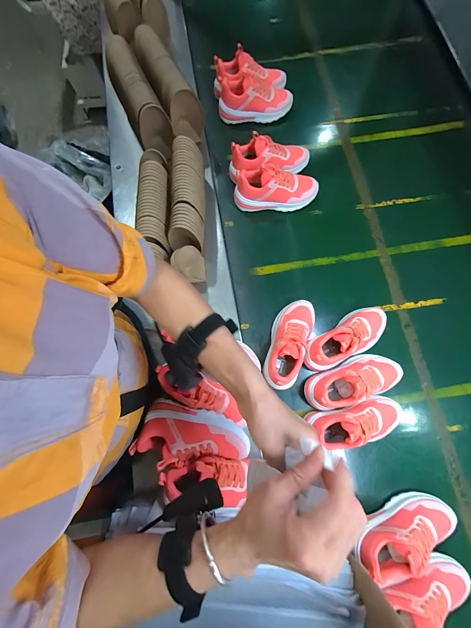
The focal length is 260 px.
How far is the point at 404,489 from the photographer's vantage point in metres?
0.53

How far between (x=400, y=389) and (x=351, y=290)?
24.5 centimetres

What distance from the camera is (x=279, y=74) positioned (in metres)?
0.74

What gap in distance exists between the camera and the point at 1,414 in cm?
17.4

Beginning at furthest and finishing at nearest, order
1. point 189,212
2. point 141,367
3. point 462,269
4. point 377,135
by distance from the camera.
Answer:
point 377,135, point 462,269, point 189,212, point 141,367

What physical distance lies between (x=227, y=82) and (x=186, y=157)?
30.5 centimetres

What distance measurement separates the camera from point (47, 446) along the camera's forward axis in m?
0.21

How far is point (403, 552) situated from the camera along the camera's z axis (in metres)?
0.43

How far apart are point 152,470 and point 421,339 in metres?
0.69

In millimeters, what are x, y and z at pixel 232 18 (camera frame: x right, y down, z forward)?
(-9, -996, 876)

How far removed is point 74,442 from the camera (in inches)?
9.09

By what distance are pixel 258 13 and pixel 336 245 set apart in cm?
89.9

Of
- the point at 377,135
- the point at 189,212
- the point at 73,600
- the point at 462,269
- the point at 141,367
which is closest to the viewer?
the point at 73,600

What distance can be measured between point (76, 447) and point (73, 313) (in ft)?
0.39

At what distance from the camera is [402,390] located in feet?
1.87

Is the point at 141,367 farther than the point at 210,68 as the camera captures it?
No

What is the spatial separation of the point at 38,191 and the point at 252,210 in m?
0.55

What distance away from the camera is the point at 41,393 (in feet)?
0.66

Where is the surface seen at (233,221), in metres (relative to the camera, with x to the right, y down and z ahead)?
(-0.006, -0.243, 0.685)

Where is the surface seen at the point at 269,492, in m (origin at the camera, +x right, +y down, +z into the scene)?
(0.031, 0.161, 0.234)

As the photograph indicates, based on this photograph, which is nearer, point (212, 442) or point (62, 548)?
point (62, 548)

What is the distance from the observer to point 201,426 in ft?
1.54

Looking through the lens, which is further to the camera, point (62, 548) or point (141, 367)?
point (141, 367)
